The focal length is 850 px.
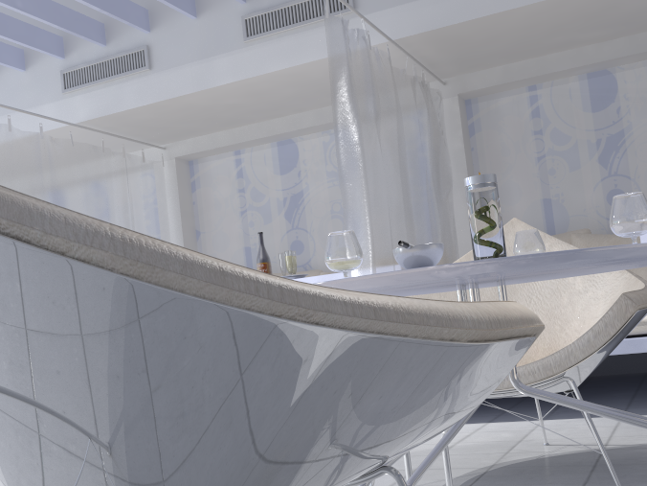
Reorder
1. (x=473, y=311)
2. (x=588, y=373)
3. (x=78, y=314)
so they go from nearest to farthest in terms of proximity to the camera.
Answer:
1. (x=78, y=314)
2. (x=473, y=311)
3. (x=588, y=373)

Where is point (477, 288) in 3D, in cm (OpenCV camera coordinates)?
(30, 9, 166)

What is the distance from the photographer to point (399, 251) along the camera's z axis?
137 centimetres

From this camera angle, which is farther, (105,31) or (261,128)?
(261,128)

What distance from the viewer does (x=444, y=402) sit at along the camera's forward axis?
976mm

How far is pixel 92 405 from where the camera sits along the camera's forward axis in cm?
80

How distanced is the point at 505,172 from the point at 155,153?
2654 millimetres

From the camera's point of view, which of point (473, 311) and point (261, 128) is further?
point (261, 128)

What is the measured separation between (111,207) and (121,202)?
0.50ft

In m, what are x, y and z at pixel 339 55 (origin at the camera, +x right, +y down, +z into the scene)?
(0.07, -0.84, 3.86)

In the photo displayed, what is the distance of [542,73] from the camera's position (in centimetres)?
545

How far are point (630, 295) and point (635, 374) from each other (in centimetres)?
327

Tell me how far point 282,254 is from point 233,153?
5.78 ft

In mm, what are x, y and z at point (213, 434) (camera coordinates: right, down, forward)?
(-104, 182, 798)

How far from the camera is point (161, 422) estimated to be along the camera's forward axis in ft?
2.60

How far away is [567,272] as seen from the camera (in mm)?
1598

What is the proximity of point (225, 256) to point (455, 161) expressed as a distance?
1.93 meters

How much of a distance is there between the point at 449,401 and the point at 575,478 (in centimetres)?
144

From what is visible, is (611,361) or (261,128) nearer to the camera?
(611,361)

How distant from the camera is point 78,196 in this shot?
543cm

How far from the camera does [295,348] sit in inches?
30.2

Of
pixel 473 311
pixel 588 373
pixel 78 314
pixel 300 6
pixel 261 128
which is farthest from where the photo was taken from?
pixel 261 128

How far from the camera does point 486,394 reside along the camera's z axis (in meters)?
1.07
